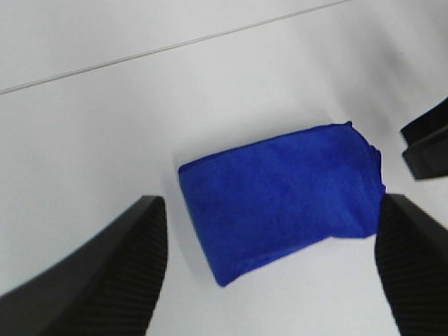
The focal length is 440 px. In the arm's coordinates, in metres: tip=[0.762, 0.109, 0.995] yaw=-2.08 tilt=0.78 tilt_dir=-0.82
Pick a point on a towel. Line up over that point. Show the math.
Towel: at (278, 196)
Going straight down, the gripper lands at: (167, 263)
Offset right in the image ≈ 0.083 m
Offset up in the image ≈ 0.054 m
Image right, in the arm's axes = (cos(yaw), sin(yaw)) = (cos(-2.08), sin(-2.08)) = (-0.487, -0.873)
Image up, in the arm's axes = (-sin(yaw), cos(yaw)) = (0.873, -0.487)
Move = offset right × image right + offset up × image up = 0.083 × (-0.487, -0.873) + 0.054 × (0.873, -0.487) = (0.007, -0.099) m
Target = tip + move = (0.762, 0.109) + (0.007, -0.099) = (0.769, 0.010) m
Distance to move = √(0.007² + (-0.099)²) = 0.099 m
Already lined up (within 0.02 m)? 0.099 ≥ 0.02, so no
